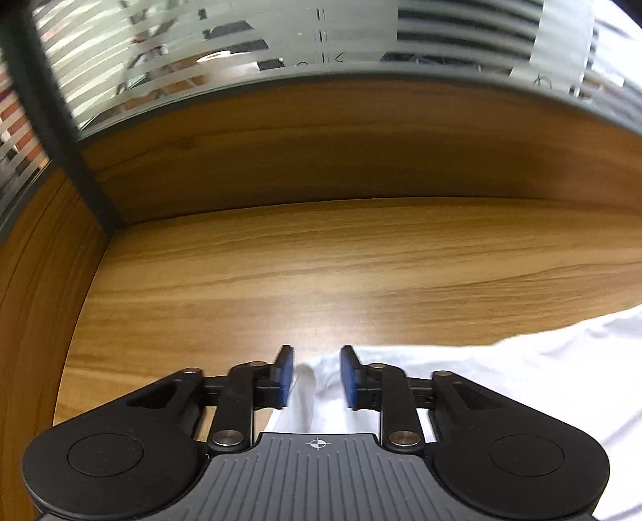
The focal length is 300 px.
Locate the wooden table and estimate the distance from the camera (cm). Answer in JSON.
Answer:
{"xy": [321, 261], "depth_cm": 25.6}

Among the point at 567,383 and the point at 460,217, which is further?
the point at 460,217

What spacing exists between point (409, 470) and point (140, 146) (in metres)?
0.327

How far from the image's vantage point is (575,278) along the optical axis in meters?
0.216

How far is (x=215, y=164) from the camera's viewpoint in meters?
0.273

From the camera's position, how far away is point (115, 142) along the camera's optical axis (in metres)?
0.236

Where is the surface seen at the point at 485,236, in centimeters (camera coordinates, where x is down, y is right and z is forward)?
(-3.4, 15.6, 25.5)

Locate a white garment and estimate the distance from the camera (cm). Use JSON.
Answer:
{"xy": [502, 385], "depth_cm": 17.5}

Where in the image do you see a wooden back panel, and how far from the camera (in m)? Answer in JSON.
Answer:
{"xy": [341, 152], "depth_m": 0.271}

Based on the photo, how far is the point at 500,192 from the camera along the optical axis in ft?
0.962

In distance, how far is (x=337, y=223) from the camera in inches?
11.13

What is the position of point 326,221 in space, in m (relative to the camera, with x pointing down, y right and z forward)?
(-0.049, 0.003, 0.285)

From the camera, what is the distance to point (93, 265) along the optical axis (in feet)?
0.948

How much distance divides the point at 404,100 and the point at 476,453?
0.869 feet

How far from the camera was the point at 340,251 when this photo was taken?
0.856 ft

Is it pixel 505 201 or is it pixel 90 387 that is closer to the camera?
pixel 90 387

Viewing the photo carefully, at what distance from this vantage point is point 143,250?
0.950 feet

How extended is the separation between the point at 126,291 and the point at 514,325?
14.13 inches

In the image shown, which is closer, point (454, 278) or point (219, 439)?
point (219, 439)

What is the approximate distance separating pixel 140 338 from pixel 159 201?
16.1 cm
